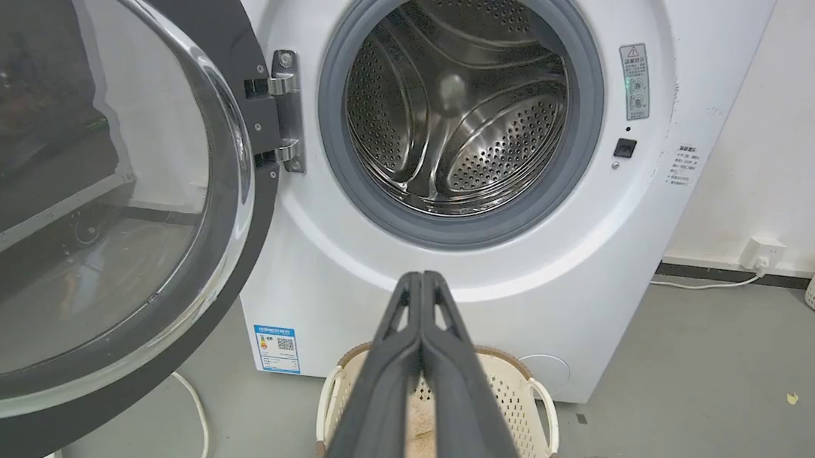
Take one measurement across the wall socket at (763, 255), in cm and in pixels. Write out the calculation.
Real size ≈ 10.5 cm
Edge pixels: (745, 246), (777, 262)
Apparent size = √((777 - 745)² + (262 - 246)²) = 36 px
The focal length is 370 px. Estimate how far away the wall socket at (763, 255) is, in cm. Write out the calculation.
Depth = focal length × real size / apparent size = 370 × 10.5 / 36 = 107.9 cm
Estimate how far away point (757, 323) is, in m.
0.969
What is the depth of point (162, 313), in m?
0.328
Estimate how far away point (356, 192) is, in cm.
49.1
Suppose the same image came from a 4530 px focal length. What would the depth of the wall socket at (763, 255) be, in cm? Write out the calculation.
Depth = focal length × real size / apparent size = 4530 × 10.5 / 36 = 1321.2 cm
